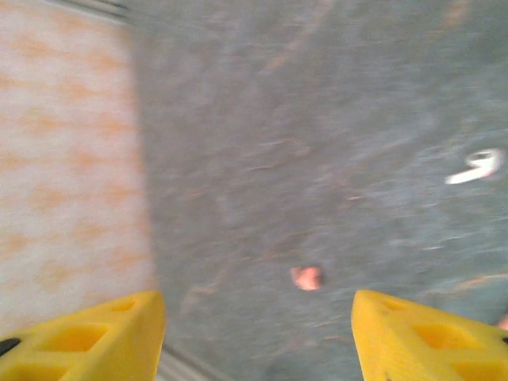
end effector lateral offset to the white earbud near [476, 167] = right by 0.14 m
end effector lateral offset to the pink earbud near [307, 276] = right by 0.05 m
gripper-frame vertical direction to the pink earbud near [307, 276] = down
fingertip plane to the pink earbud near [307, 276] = 0.16 m
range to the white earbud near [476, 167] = 0.20 m
